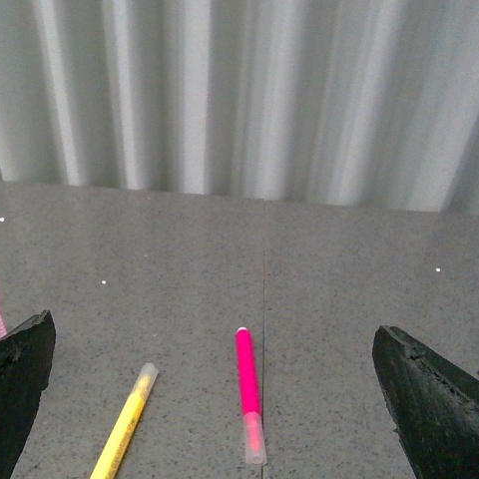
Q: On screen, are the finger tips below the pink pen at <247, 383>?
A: No
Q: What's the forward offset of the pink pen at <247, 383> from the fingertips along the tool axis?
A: 16.3 cm
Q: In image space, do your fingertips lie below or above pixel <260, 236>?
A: Below
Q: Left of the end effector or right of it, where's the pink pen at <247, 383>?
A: Right
